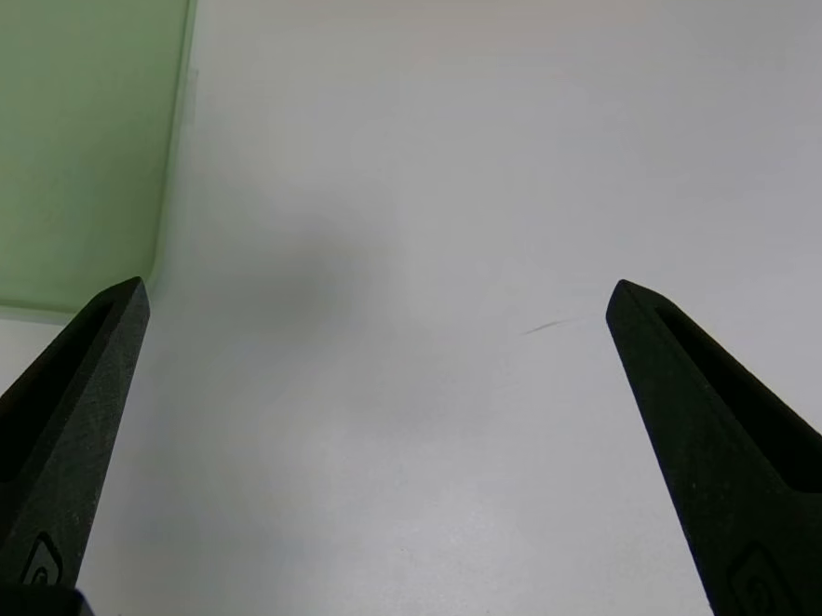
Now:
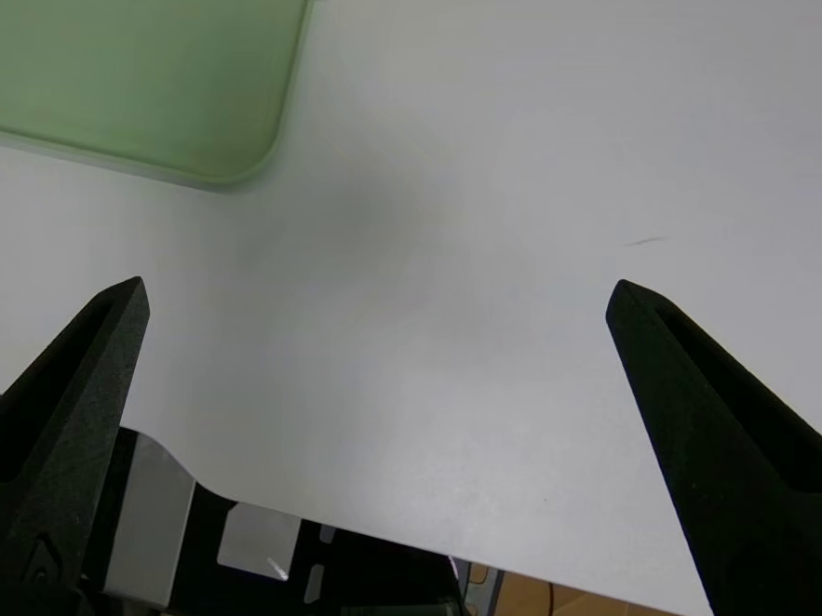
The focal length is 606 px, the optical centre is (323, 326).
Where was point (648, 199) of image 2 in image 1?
[541, 281]
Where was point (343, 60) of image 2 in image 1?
[218, 175]
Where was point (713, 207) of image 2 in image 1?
[603, 281]
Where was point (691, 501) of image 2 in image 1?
on the gripper
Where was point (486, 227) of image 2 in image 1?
[387, 329]
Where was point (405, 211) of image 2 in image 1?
[301, 322]
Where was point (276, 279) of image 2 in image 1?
[172, 412]
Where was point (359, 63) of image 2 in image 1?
[235, 177]
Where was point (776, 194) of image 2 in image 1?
[659, 262]
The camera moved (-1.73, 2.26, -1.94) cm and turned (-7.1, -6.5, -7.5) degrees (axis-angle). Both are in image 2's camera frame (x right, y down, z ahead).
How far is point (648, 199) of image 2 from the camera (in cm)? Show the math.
Match in image 1: (541, 281)
Lens distortion: small
Without the rotation = (541, 281) rotated by (7.1, 6.5, 7.5) degrees = (636, 236)
Parallax in y = 236 − 199 = 37 px
Pixels from centre = 236 − 326 = -90 px
Depth = (focal length × move down − pixels from centre × move ahead) / parallax = (606 × 2.26 − (-90) × (-1.94)) / 37 = (1369.56 − 174.6) / 37 = 1194.96 / 37 = 32.3 cm
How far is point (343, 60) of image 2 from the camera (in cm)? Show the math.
Match in image 1: (218, 175)
Lens distortion: small
Without the rotation = (218, 175) rotated by (7.1, 6.5, 7.5) degrees = (311, 86)
Parallax in x = 311 − 343 = -32 px
Pixels from centre = 311 − 323 = -12 px
Depth = (focal length × move right − pixels from centre × move ahead) / parallax = (606 × (-1.73) − (-12) × (-1.94)) / (-32) = (-1048.38 − 23.28) / (-32) = -1071.66 / (-32) = 33.5 cm
